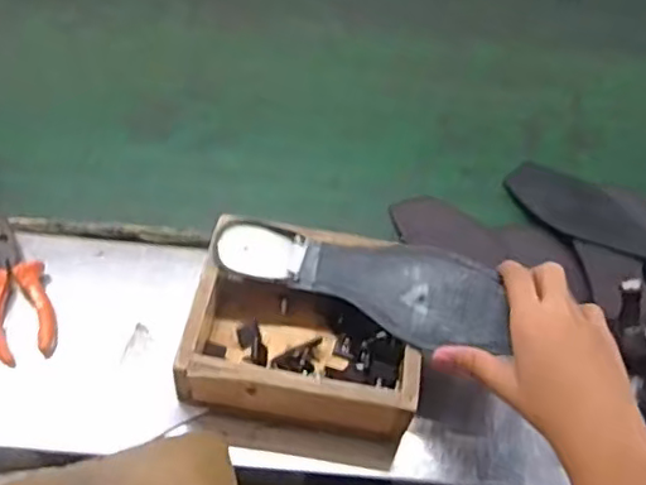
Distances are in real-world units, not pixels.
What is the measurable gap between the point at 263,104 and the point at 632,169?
1.380 ft

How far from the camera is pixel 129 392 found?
1.856 ft

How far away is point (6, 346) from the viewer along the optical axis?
0.57 m

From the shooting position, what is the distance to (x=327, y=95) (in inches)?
30.85

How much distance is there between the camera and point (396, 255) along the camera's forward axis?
57.9cm

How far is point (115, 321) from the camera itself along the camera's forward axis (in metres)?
0.60

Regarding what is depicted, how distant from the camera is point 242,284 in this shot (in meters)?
0.61

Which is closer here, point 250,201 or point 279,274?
point 279,274

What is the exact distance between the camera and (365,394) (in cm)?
51.8

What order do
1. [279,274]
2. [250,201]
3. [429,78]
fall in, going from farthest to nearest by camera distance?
[429,78] > [250,201] > [279,274]

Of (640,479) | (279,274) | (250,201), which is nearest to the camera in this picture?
(640,479)

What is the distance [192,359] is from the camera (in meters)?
0.51

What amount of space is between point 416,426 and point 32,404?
1.014ft

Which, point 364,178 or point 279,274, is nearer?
point 279,274

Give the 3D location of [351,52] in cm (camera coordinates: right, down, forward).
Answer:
(3.3, -22.3, 82.3)

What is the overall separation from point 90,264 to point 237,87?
273mm

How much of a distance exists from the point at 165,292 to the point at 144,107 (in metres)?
0.26

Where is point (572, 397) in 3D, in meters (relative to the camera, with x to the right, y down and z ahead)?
(0.154, 0.096, 0.433)

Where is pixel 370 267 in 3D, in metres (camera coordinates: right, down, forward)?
(0.039, 0.020, 0.574)

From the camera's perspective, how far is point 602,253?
661mm

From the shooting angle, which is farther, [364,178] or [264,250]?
[364,178]

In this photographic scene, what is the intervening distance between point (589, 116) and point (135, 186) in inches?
20.36

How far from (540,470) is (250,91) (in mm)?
493
